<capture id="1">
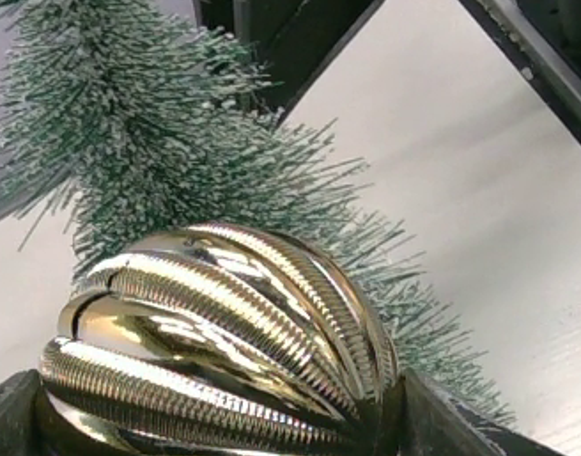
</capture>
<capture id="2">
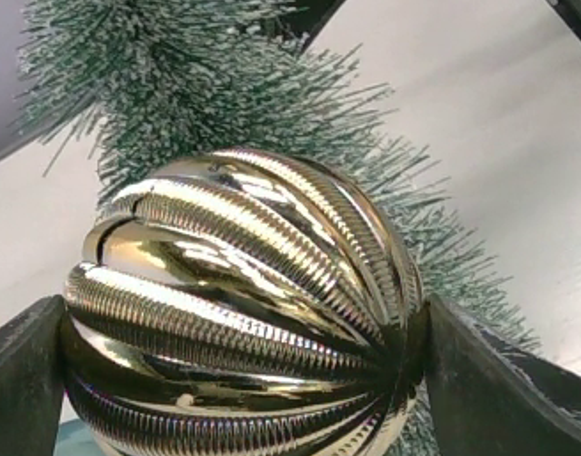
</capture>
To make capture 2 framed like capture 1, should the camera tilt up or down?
Up
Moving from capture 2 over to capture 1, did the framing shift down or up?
Up
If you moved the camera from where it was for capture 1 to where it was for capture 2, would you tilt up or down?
Down
